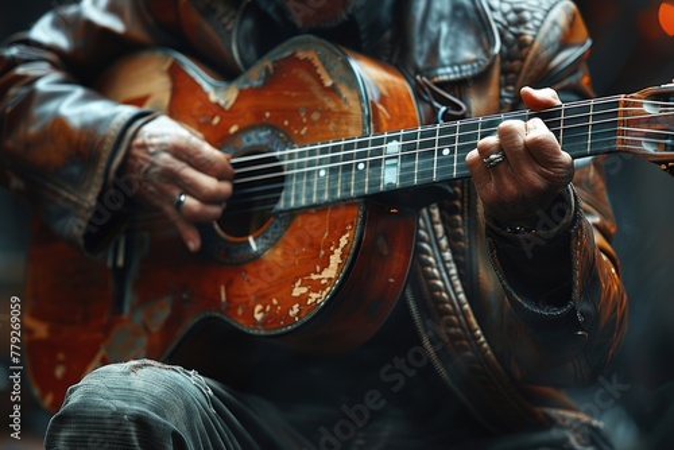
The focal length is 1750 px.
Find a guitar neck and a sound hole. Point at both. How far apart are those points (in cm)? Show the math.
Guitar neck: at (429, 154), depth: about 173.7 cm
Sound hole: at (252, 193), depth: about 189.6 cm
Offset across the image: about 18.6 cm
Depth offset = 189.6 - 173.7 = 15.9 cm
Total distance = sqrt(offset across the image^2 + depth offset^2) = sqrt(18.6^2 + 15.9^2) = 24.5 cm
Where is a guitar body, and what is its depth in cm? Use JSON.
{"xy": [240, 252], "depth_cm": 187.9}
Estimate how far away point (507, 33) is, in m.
1.886
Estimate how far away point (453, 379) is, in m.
1.862
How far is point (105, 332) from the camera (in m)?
2.005
